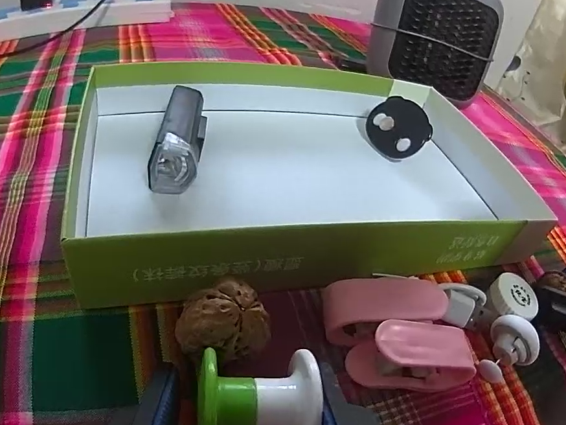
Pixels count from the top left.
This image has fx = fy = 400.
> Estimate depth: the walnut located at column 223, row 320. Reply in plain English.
The depth of the walnut located at column 223, row 320 is 11.9 centimetres.
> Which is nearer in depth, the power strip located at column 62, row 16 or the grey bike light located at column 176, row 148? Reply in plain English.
When the power strip located at column 62, row 16 and the grey bike light located at column 176, row 148 are compared by distance to the camera, the closer is the grey bike light.
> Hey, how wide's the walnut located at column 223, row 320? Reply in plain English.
A gripper closing on the walnut located at column 223, row 320 needs an opening of about 3.0 centimetres.
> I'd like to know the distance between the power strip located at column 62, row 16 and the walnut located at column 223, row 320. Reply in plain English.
Measured point to point, the power strip located at column 62, row 16 and the walnut located at column 223, row 320 are 39.6 centimetres apart.
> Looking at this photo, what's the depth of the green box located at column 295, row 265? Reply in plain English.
The green box located at column 295, row 265 is at a depth of 14.3 centimetres.
